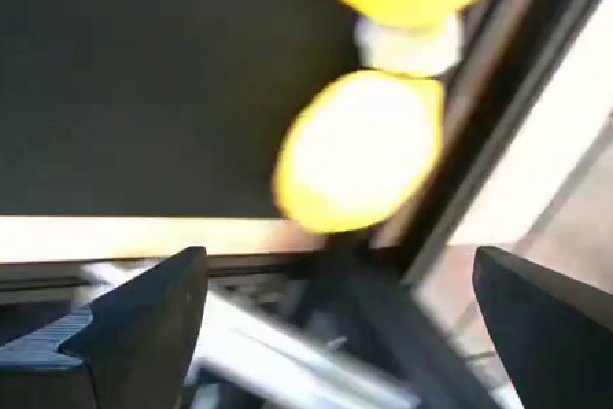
**Question:** Any idea how wide the yellow lemon @ (359, 150) is?
**Answer:** In reality, the yellow lemon @ (359, 150) is 5.8 cm wide.

**Question:** Please report the distance between the lens and the yellow lemon @ (359, 150).
**Answer:** Seen from the camera, the yellow lemon @ (359, 150) lies at a depth of 16.2 cm.

